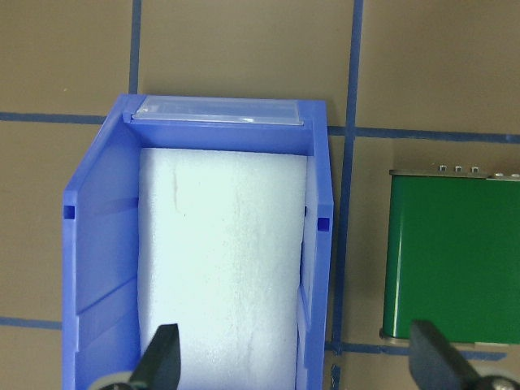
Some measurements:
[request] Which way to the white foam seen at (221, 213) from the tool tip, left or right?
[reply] left
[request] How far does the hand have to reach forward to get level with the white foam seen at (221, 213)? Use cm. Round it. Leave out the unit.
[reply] 23
